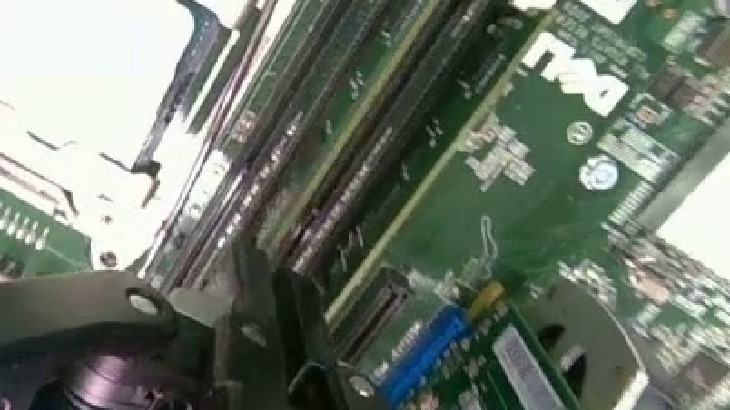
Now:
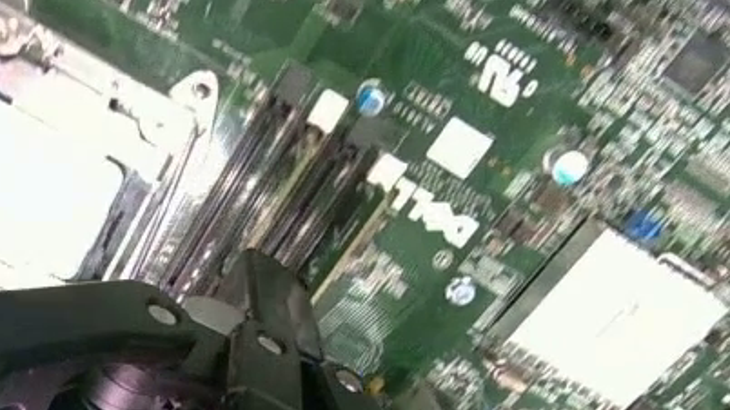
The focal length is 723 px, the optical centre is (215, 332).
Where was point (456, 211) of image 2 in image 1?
[601, 69]
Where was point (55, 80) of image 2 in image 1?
out of view
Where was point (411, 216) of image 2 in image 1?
[545, 76]
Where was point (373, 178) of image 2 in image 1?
[521, 3]
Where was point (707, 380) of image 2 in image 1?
out of view
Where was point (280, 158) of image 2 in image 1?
out of view
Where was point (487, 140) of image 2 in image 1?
out of view
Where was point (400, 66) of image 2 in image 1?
out of view
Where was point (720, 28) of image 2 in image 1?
out of view
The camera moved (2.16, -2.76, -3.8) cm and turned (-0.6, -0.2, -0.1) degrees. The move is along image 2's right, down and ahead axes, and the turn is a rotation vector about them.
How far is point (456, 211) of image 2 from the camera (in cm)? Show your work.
Same point in image 1: (601, 69)
Lens distortion: small
With the camera's turn undone = (601, 69) rotated by (0.6, 0.2, 0.1) degrees = (606, 61)
Disparity in x = 606 - 456 = 150 px
Pixels from centre = 606 - 215 = 391 px
Depth = (focal length * move right - pixels from centre * move ahead) / disparity = (723 * 2.16 - 391 * (-3.8)) / 150 = (1561.68 - (-1485.8)) / 150 = 3047.48 / 150 = 20.3 cm
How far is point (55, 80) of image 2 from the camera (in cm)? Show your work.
Same point in image 1: out of view, so can't triangulate
Depth by eye ≈ 18.6 cm
